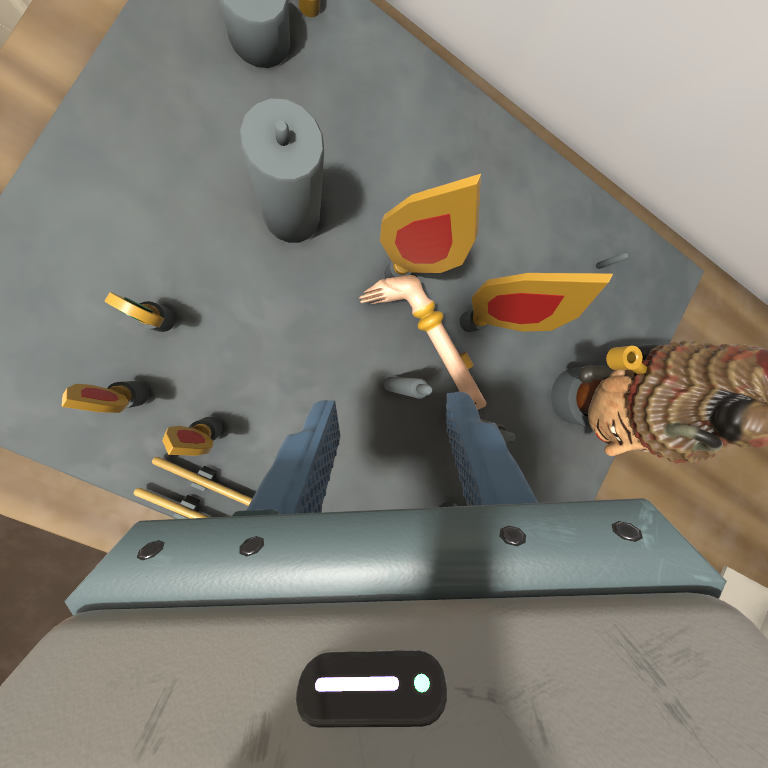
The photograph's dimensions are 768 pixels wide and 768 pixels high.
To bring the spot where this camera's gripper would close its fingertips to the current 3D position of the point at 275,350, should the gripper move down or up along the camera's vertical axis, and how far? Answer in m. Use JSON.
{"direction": "up", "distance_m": 0.040}

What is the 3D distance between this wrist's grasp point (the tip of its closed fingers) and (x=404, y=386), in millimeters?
61

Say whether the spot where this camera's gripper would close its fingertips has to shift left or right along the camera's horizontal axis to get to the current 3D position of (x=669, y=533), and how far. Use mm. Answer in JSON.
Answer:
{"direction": "right", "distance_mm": 48}

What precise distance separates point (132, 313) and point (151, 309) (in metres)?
0.028

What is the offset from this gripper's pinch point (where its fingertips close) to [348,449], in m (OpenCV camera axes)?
(-0.032, 0.038, 0.118)

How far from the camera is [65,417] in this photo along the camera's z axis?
0.240 meters

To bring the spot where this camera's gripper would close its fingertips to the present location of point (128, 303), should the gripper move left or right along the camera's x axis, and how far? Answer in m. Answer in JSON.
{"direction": "left", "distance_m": 0.149}

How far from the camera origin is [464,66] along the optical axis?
30.3 cm

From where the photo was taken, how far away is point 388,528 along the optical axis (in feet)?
0.230

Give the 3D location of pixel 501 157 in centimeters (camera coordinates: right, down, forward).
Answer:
(10.1, -19.5, 30.0)

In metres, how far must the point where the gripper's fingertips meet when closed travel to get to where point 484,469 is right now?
0.066

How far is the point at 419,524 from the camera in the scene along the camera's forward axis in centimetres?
7.0

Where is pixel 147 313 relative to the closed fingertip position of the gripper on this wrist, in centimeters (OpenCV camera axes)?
(-14.2, -5.6, 4.2)

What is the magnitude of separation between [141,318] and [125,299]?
1.6 cm

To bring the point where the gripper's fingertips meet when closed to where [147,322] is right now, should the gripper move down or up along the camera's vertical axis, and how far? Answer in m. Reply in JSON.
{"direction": "up", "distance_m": 0.051}

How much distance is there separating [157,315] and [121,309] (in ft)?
0.075

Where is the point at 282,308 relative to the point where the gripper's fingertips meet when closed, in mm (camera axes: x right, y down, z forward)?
(-81, -72, 104)

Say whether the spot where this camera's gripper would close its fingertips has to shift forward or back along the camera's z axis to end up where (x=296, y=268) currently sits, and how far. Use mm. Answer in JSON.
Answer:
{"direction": "forward", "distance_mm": 105}

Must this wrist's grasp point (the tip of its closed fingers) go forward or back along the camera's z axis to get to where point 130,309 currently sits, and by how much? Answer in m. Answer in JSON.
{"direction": "forward", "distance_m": 0.036}

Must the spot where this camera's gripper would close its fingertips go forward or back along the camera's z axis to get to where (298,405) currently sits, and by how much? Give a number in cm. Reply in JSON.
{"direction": "forward", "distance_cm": 10.9}
